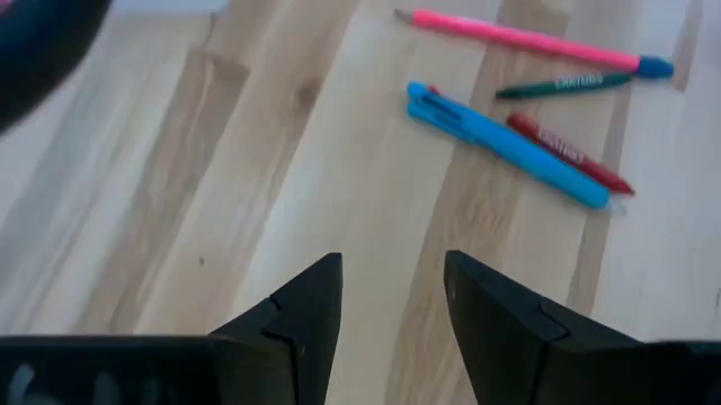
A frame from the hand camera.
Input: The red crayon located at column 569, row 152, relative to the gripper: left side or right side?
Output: Right.
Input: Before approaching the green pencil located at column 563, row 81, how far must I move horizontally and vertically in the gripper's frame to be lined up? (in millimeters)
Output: Right: 114 mm and up: 51 mm.
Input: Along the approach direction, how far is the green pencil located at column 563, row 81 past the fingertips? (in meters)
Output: 0.142 m.
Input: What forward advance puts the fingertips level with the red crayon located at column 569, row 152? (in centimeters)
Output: 12.2 cm.
